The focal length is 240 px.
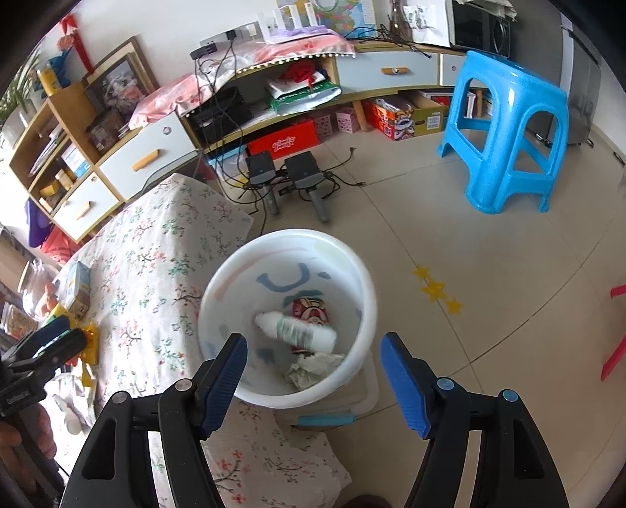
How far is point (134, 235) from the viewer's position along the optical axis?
0.34 m

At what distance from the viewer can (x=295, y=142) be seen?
0.86 metres

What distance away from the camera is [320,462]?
0.841 feet

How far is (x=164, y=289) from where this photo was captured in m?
0.26

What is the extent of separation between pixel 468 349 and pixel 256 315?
17.41 inches

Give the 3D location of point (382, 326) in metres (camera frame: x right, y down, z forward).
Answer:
(0.148, 0.112, 0.503)

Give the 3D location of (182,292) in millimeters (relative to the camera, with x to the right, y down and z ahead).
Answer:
(-155, 21, 254)

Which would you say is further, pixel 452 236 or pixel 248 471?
pixel 452 236

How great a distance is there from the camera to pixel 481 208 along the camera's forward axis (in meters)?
0.59

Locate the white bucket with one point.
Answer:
[364, 281]

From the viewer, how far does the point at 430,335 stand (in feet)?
1.54

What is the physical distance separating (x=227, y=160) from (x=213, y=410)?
0.92 meters

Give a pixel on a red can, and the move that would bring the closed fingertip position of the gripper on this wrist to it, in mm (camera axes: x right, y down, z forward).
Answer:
(311,309), offset (-5, 16, 240)

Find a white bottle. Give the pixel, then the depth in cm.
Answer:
(297, 330), 29.9 cm

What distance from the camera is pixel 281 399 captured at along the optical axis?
18.5 centimetres

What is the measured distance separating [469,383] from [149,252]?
0.64 meters

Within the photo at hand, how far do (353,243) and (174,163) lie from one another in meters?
0.63

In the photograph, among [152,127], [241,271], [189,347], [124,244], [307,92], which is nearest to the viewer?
[189,347]

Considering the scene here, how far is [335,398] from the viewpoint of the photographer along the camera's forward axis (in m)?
0.34

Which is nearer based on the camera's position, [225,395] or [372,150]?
[225,395]
